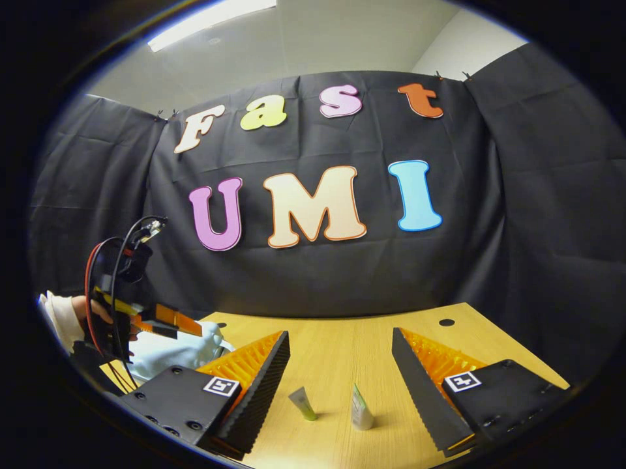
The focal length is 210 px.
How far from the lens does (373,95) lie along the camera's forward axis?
813 millimetres

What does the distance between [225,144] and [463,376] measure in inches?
46.19

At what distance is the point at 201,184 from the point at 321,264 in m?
0.734

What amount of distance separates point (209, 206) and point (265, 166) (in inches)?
13.18

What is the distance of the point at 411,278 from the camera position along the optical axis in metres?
0.727

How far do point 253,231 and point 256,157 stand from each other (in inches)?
15.06

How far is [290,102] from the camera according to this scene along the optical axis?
87.6 centimetres

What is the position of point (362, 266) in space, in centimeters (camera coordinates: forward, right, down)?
(76.7, 18.8, 13.9)

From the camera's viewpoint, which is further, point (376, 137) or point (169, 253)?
point (169, 253)

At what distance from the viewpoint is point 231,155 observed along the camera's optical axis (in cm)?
90.2

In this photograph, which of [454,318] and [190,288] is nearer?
[454,318]

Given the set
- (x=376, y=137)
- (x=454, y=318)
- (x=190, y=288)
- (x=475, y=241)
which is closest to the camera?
(x=454, y=318)

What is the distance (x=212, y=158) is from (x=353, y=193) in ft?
2.420

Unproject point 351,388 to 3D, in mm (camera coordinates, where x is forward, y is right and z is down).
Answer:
(363, 75, 418)

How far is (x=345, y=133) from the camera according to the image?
0.824 metres

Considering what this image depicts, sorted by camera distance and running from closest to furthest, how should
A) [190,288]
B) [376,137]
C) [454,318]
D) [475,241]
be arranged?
[454,318]
[475,241]
[376,137]
[190,288]

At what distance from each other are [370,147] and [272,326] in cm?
94.2

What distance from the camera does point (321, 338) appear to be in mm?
644

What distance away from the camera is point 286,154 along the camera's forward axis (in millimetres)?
856

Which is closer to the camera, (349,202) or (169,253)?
(349,202)

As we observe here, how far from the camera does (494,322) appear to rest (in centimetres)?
60.1

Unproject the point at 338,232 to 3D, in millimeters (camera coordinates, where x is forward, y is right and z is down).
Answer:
(791, 95, -10)

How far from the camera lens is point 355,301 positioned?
2.531 feet
